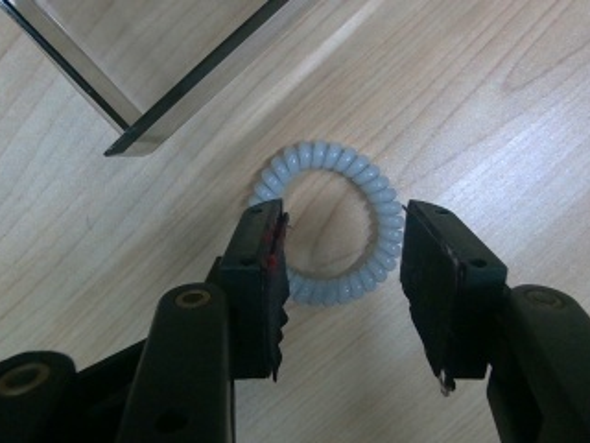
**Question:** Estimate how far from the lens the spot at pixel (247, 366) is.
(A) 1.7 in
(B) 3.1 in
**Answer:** (B)

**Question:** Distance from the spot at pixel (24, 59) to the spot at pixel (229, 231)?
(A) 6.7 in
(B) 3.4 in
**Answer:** (B)

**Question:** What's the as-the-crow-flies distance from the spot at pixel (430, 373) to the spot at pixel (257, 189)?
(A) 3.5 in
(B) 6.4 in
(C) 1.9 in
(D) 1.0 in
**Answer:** (A)

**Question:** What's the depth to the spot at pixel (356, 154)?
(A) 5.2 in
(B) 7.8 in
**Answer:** (A)

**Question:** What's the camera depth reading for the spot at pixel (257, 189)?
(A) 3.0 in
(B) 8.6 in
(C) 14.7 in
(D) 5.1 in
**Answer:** (D)

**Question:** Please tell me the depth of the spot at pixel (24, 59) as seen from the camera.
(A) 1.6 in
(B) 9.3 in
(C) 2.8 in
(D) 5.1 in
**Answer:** (D)

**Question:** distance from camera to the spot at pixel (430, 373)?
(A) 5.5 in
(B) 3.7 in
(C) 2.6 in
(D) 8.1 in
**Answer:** (A)

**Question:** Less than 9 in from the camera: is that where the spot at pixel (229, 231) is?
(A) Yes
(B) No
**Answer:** (A)

